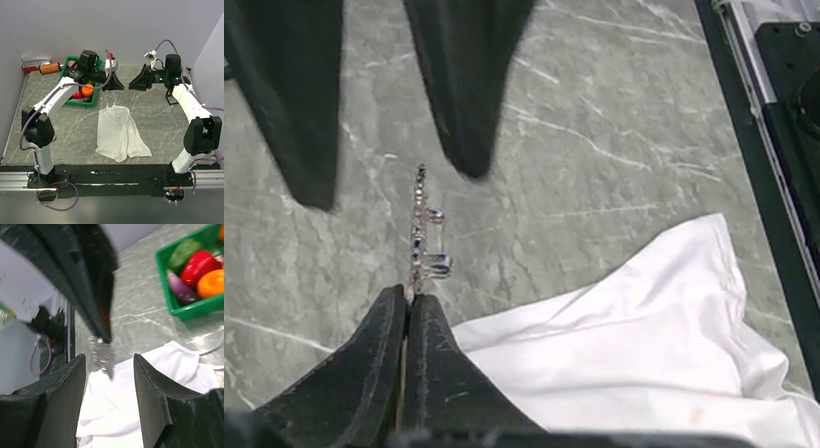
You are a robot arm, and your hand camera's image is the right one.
**Along the approach direction, how far is the garment at pixel (x=657, y=344) past the fingertips? I need it in millimeters. Tell me briefly.**
134 mm ahead.

**What's the left-right separation from the fingertips to the garment at pixel (x=657, y=344)? I need it in millimeters. Tell me briefly.**
Roughly 147 mm right for the garment at pixel (x=657, y=344).

